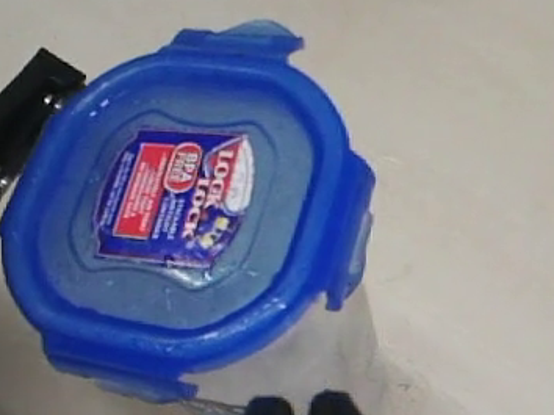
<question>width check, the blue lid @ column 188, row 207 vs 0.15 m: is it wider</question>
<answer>No</answer>
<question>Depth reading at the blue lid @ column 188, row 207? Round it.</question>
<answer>Estimated at 0.16 m.</answer>
